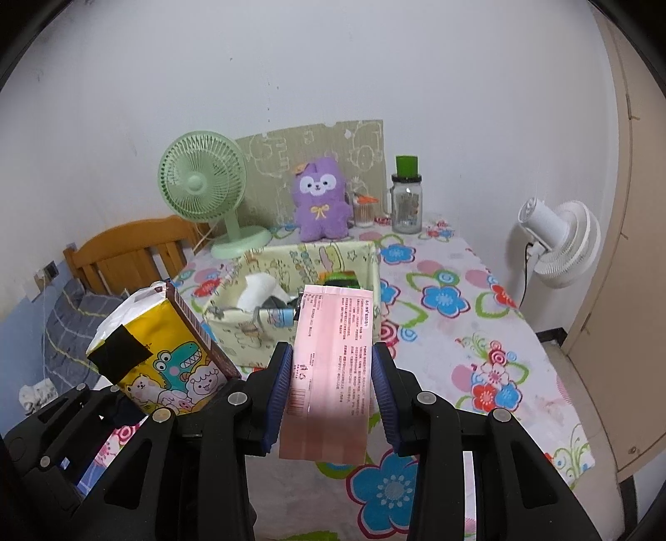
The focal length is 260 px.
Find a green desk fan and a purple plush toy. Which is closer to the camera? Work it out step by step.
Green desk fan: at (202, 179), depth ≈ 45.1 cm
Purple plush toy: at (322, 213), depth ≈ 58.6 cm
Depths: 45.1 < 58.6
Answer: green desk fan
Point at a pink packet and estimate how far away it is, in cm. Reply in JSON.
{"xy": [324, 421], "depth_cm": 10.3}
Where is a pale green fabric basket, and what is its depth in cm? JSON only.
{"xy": [248, 337], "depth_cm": 26.7}
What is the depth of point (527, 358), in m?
0.254
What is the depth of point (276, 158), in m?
0.639
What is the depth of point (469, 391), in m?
0.241
